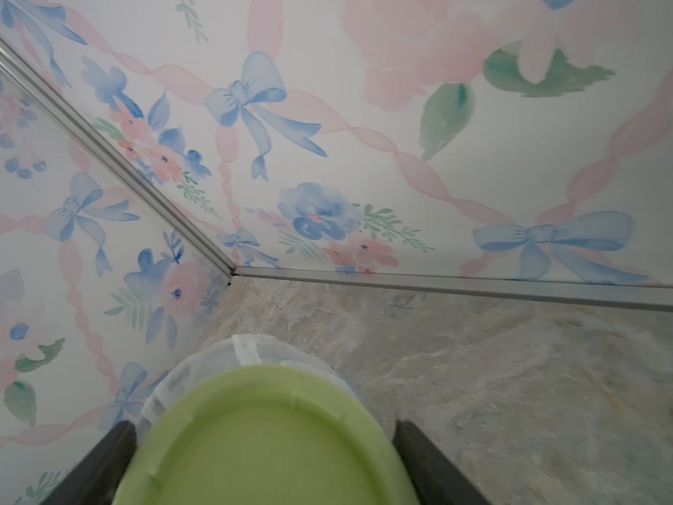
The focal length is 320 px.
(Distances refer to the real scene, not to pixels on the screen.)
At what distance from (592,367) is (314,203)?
15.61 inches

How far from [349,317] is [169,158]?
1.493ft

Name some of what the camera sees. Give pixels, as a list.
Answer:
- pale green lid (270, 465)

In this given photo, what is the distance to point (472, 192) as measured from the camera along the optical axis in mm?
437

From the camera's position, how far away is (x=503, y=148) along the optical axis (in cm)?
38.2

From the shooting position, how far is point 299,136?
44.8 centimetres

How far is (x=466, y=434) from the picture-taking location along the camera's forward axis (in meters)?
0.415

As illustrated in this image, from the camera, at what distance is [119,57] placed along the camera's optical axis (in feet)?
1.401

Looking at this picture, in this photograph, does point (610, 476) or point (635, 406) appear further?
point (635, 406)

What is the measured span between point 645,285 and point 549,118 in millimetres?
247

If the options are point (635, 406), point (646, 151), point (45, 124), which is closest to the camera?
point (646, 151)

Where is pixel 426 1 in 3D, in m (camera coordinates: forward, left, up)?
(0.295, -0.073, 0.199)

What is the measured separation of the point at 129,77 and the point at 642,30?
0.578 m

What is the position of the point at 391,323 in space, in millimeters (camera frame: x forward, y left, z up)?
(544, -83, -108)

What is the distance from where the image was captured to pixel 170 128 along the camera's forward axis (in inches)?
20.32

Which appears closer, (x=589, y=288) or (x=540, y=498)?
(x=540, y=498)

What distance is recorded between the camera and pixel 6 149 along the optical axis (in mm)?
471

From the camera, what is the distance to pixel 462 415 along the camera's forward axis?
1.404 ft
